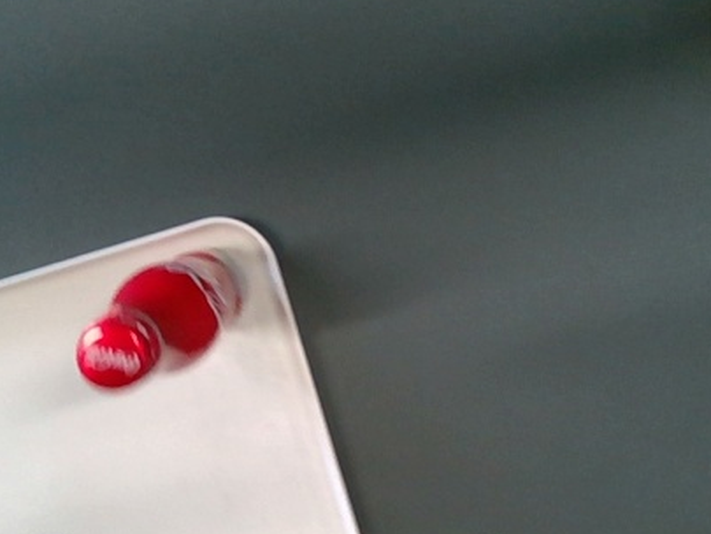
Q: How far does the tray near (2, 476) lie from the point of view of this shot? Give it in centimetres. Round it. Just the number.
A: 42
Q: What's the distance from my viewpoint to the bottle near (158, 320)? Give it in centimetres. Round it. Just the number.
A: 26
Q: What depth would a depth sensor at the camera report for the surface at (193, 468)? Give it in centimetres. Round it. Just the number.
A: 42
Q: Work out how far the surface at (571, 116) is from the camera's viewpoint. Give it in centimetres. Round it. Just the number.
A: 42
